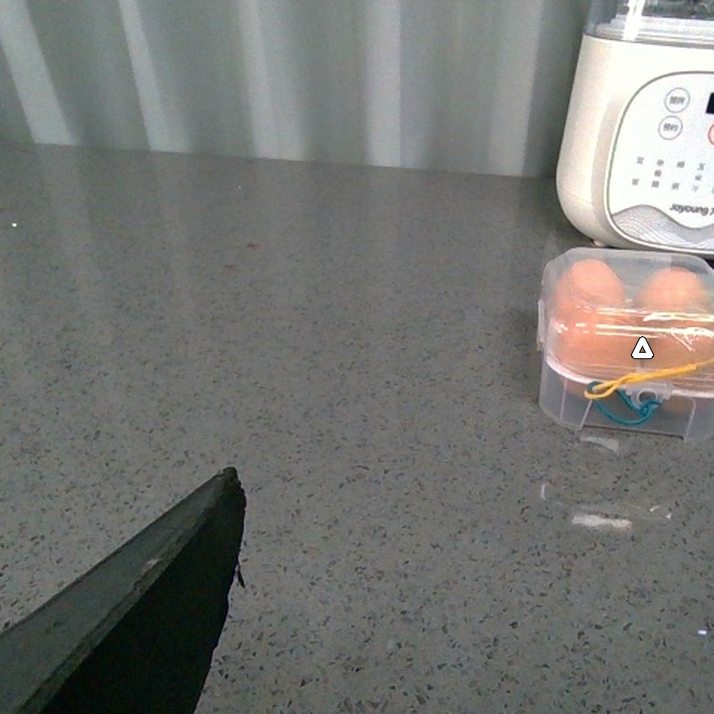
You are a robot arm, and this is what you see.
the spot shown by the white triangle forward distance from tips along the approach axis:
178 millimetres
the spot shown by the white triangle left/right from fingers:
right by 94 millimetres
